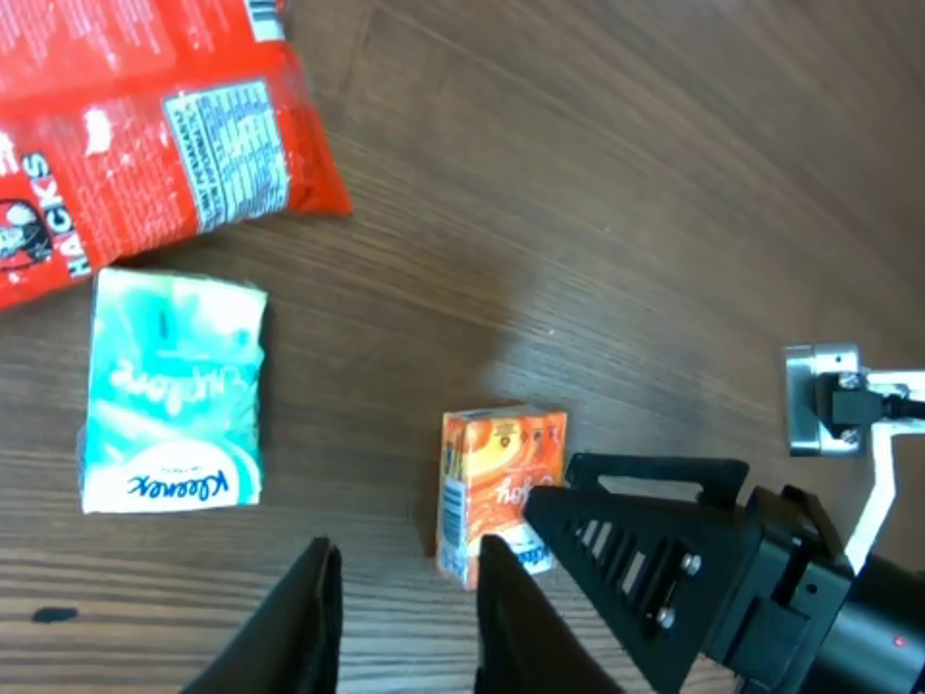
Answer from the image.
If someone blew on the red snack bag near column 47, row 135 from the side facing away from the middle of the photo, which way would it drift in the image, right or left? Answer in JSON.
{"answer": "right"}
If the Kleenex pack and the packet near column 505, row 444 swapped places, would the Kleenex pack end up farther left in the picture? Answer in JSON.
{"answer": "no"}
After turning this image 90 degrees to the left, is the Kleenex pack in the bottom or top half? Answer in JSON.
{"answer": "bottom"}
